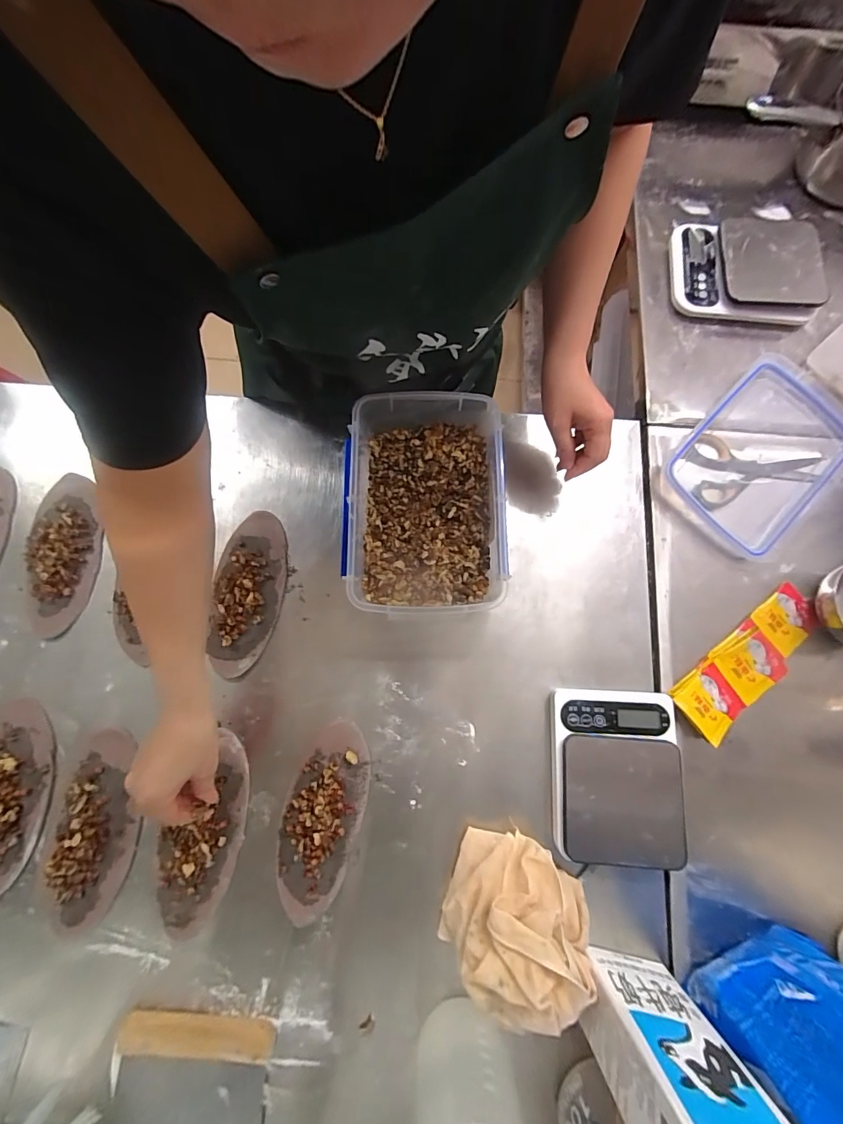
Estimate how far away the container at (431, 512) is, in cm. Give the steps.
Edges: (424, 393), (424, 611)
True span ~ 26.5 cm
Apparent span = 611 - 393 = 218 px
Focal length ~ 410 px
Distance = focal length * true span / apparent span = 410 * 26.5 / 218 = 49.8 cm
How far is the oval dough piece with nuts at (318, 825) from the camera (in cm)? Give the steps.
Edges: (354, 725), (291, 923)
True span ~ 22.9 cm
Apparent span = sqrt((354 - 291)**2 + (923 - 725)**2) = 208 px
Distance = focal length * true span / apparent span = 410 * 22.9 / 208 = 45.1 cm
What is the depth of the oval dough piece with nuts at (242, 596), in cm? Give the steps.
Edges: (262, 511), (234, 681)
True span ~ 21.1 cm
Apparent span = sqrt((262 - 234)**2 + (681 - 511)**2) = 172 px
Distance = focal length * true span / apparent span = 410 * 21.1 / 172 = 50.3 cm
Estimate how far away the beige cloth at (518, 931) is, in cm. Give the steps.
Edges: (517, 831), (517, 1032)
True span ~ 20.0 cm
Apparent span = 1032 - 831 = 201 px
Distance = focal length * true span / apparent span = 410 * 20.0 / 201 = 40.8 cm
